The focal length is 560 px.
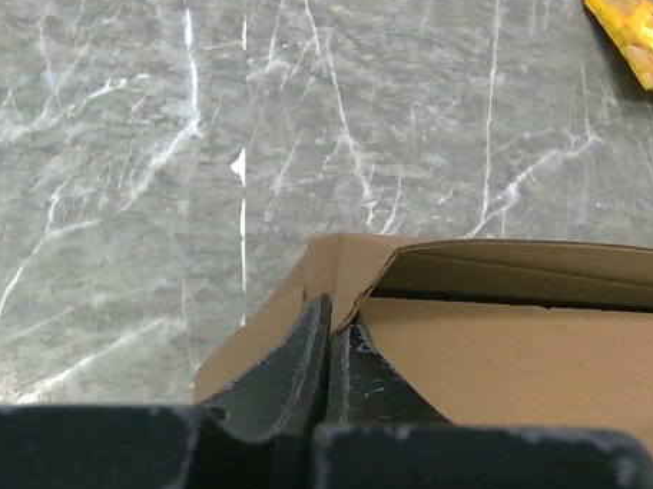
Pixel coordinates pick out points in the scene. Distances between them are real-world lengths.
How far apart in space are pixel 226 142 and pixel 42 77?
0.376ft

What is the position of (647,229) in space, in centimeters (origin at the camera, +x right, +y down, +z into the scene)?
(31.2, -1.5, 52.4)

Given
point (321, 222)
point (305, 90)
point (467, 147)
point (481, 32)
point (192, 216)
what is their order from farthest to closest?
point (481, 32) > point (467, 147) > point (305, 90) > point (321, 222) > point (192, 216)

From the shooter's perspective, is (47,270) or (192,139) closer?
(47,270)

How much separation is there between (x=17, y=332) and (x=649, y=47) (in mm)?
616

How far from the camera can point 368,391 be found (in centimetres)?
8.6

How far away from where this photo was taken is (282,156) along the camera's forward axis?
15.46 inches

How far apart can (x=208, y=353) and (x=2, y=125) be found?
0.176 m

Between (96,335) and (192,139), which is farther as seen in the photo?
(192,139)

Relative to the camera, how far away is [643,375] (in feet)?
0.637

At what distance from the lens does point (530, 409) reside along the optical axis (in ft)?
0.570

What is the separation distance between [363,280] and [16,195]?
0.264 meters

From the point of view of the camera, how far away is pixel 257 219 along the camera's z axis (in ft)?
1.209

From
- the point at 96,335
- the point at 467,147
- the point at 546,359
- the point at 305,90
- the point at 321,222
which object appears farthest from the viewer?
the point at 467,147

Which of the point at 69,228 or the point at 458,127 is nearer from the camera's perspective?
the point at 69,228

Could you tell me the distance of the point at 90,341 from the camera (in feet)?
1.007

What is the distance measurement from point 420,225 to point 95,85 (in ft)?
0.784

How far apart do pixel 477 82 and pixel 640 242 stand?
217 millimetres

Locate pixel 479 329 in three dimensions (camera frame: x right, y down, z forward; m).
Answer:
(0.048, 0.027, 0.173)

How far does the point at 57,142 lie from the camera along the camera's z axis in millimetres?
337

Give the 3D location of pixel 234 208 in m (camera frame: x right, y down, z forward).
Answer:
(-0.059, -0.023, 0.366)

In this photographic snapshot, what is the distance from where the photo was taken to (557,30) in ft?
1.882

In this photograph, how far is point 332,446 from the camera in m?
0.033
